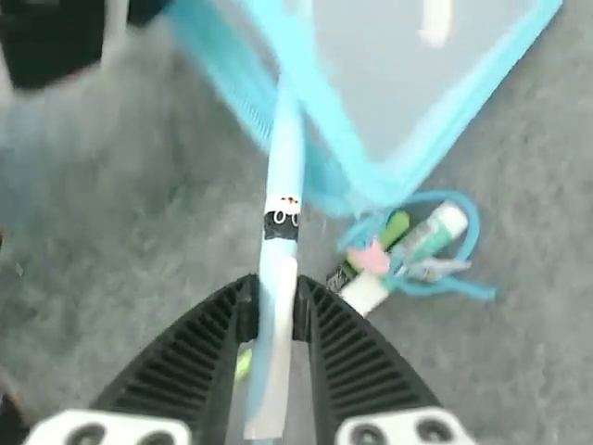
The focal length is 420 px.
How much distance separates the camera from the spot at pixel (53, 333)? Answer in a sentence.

The picture puts the spot at pixel (53, 333) at a depth of 24cm.

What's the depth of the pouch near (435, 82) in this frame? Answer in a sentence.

From the viewpoint of this photo, the pouch near (435, 82) is 24cm away.

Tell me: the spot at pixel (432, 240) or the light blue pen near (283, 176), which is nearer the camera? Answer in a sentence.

Looking at the spot at pixel (432, 240) and the light blue pen near (283, 176), what sits nearer the lens is the light blue pen near (283, 176).

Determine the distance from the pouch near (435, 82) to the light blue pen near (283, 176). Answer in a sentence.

The distance separating the pouch near (435, 82) and the light blue pen near (283, 176) is roughly 15cm.

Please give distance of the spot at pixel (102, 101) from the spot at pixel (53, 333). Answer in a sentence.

Measured in 3D, the distance from the spot at pixel (102, 101) to the spot at pixel (53, 333) is 13cm.

